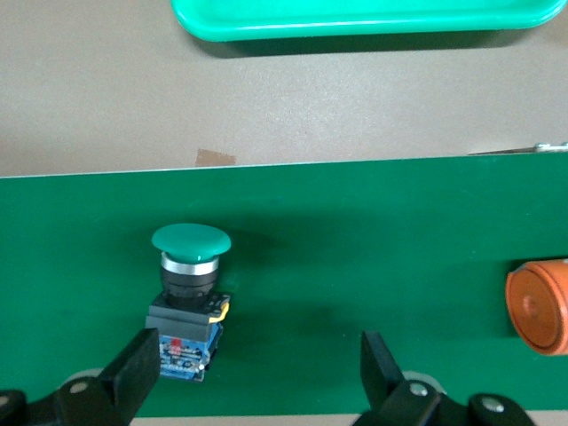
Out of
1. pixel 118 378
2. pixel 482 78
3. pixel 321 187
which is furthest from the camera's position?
pixel 482 78

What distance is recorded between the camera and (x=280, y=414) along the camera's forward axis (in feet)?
0.668

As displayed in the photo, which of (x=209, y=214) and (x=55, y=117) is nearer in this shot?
(x=209, y=214)

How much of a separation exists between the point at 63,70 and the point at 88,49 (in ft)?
0.082

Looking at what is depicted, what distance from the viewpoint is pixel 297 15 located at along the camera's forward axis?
0.776 feet

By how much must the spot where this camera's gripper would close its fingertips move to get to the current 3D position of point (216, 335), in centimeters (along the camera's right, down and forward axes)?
(-2.7, 0.6, 2.1)

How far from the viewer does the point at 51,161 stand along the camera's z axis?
262 millimetres

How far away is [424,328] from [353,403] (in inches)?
2.40

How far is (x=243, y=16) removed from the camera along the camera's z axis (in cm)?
24.0

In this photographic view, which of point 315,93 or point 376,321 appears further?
point 315,93

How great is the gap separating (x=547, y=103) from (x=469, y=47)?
0.226 ft

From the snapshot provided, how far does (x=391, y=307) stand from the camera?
19.4 cm

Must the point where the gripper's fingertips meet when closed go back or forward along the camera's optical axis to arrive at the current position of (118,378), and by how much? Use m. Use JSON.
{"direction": "back", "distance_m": 0.050}

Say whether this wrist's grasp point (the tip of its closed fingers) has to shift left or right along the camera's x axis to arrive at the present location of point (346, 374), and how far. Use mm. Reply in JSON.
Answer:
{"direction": "right", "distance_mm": 46}

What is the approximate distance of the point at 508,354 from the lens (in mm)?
196

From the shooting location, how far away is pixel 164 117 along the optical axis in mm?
254

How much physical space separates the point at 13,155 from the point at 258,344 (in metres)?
0.238

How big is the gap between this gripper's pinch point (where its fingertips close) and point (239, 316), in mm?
38

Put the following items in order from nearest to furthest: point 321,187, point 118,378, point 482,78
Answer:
point 118,378
point 321,187
point 482,78

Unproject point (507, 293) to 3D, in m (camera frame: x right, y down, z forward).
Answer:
(0.122, 0.044, 0.189)

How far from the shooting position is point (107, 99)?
25.4 cm

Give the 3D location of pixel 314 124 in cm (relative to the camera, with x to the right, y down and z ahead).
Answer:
(2.1, -6.6, 25.1)

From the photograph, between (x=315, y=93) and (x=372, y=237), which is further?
(x=315, y=93)

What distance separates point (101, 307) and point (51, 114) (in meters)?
0.159

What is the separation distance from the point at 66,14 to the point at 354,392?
0.323 metres

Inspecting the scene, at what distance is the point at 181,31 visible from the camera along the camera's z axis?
245mm

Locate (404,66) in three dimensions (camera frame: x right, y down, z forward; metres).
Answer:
(0.084, -0.105, 0.242)
